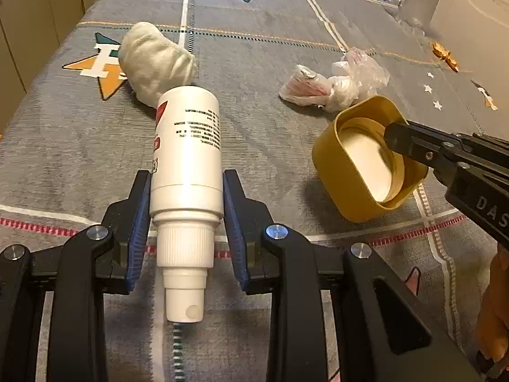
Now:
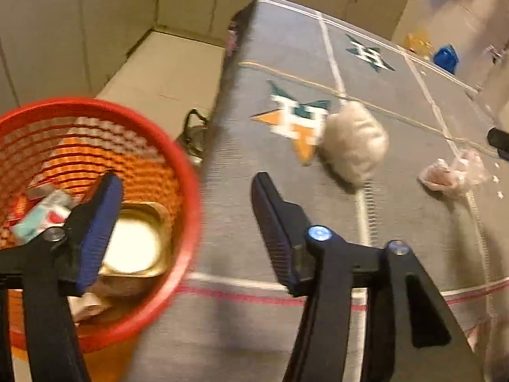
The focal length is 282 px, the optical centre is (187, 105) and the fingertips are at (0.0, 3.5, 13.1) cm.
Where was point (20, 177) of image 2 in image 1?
out of view
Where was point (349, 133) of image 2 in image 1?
[129, 54]
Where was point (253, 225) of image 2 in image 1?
[33, 158]
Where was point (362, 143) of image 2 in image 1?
[143, 60]
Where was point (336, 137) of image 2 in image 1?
[122, 61]
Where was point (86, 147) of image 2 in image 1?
out of view
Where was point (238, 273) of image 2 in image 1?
[13, 201]
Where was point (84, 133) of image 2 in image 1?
out of view
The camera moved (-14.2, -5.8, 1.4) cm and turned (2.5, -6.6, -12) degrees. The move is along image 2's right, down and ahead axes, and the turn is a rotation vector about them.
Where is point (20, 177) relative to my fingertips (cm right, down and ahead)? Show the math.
Same point in image 1: out of view, so can't triangulate
Depth ≈ 24.3 cm
Right of the camera ≈ -16.9 cm
Down from the camera ≈ 7.3 cm
Offset = (right, down, depth) - fingertips = (-16.9, 7.3, 24.3) - (0.0, 3.5, 13.1) = (-16.9, 3.8, 11.2) cm
Between the fingers? no
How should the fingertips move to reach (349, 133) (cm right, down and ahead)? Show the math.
Same point in image 1: (129, 54)
Lens distortion: too large to triangulate
Depth ≈ 19.9 cm
Right of the camera ≈ 13.1 cm
Down from the camera ≈ 2.3 cm
Offset = (right, down, depth) - fingertips = (13.1, 2.3, 19.9) - (0.0, 3.5, 13.1) = (13.1, -1.2, 6.8) cm
Between the fingers? no
